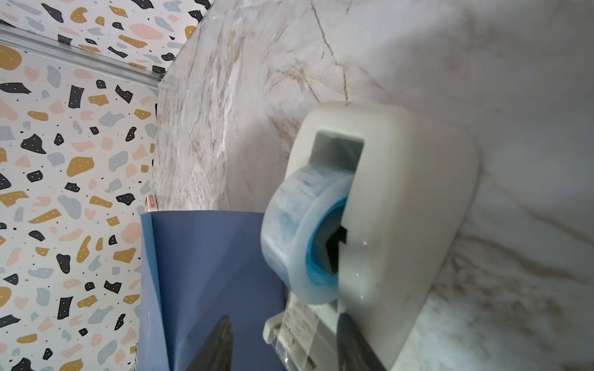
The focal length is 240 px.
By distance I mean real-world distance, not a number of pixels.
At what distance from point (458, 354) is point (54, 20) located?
0.763 m

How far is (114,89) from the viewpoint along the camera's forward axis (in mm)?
622

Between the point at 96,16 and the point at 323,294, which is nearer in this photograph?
the point at 323,294

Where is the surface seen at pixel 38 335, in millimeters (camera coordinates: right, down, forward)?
(-638, 347, 544)

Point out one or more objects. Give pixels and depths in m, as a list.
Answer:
- grey tape dispenser [391,201]: 0.070 m
- loose tape strip [300,330]: 0.109 m

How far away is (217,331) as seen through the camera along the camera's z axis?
0.079 meters

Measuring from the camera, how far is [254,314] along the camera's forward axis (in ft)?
0.487

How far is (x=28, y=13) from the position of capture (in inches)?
17.46

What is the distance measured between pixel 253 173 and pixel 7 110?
686 millimetres

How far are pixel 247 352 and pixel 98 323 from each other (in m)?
0.744

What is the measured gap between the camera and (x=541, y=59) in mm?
85

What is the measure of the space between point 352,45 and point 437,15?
46 mm

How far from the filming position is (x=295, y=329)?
110mm

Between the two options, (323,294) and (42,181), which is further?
(42,181)

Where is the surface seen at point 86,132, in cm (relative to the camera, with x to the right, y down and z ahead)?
(-54.5, -12.9, 59.0)

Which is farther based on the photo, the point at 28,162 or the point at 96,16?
the point at 28,162

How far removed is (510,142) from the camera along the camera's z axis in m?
0.089

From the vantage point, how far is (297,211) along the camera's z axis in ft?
0.256
